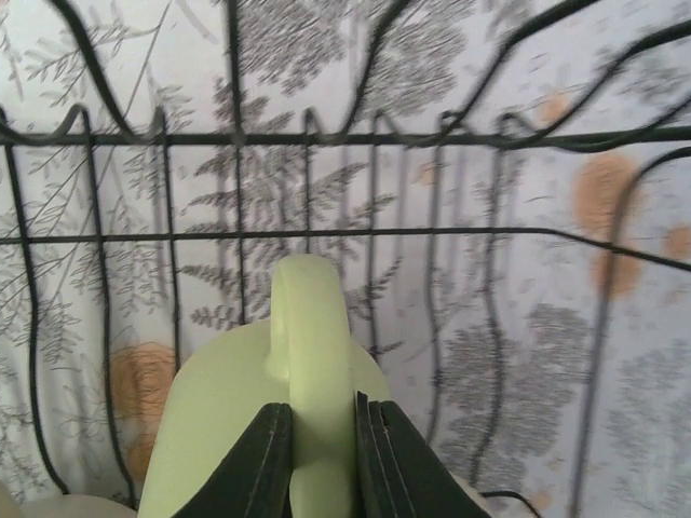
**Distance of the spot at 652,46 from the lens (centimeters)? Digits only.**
22.2

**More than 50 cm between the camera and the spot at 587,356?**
no

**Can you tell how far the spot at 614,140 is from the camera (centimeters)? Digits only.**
22.9

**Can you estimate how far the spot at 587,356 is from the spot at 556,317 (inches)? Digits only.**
1.3

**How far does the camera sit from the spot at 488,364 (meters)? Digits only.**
0.244

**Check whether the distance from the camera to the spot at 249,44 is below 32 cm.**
yes

